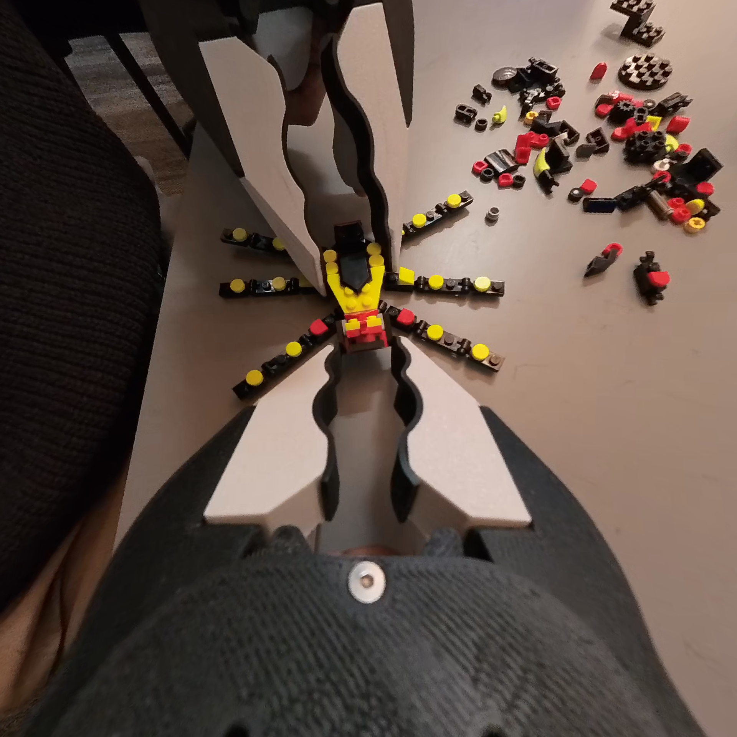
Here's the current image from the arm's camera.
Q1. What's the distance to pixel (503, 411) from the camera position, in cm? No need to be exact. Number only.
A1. 15

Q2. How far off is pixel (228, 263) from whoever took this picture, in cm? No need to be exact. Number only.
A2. 19

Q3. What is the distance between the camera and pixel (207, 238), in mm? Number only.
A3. 200

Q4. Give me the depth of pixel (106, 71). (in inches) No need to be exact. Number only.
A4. 58

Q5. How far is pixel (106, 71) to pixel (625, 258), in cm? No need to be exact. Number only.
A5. 232

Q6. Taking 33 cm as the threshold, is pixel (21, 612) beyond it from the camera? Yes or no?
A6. no

